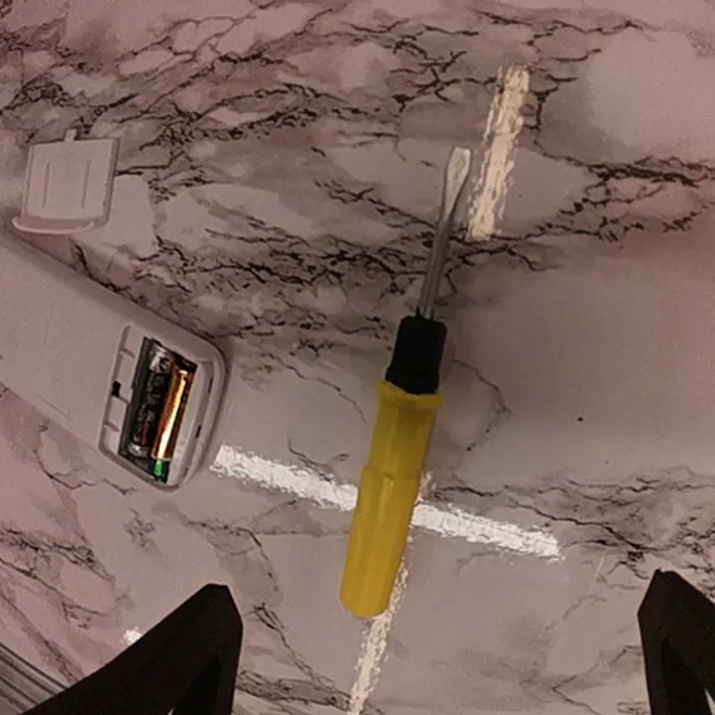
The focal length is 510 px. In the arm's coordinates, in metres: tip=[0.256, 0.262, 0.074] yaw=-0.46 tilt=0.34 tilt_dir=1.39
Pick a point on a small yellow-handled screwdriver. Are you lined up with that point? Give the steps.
Small yellow-handled screwdriver: pixel (410, 401)
Spot straight below the gripper: (458, 488)
Offset right in the picture ≈ -0.013 m
Offset up in the picture ≈ 0.033 m
Picture right, in the arm's axes = (cos(yaw), sin(yaw)) = (cos(-0.46), sin(-0.46)) = (0.896, -0.444)
Picture up, in the arm's axes = (-sin(yaw), cos(yaw)) = (0.444, 0.896)
Move = offset right × picture right + offset up × picture up = -0.013 × (0.896, -0.444) + 0.033 × (0.444, 0.896) = (0.003, 0.035) m
Target = tip + move = (0.256, 0.262) + (0.003, 0.035) = (0.259, 0.297) m
Length of the move = √(0.003² + 0.035²) = 0.035 m
Lined up (within 0.02 m)? 0.035 ≥ 0.02, so no
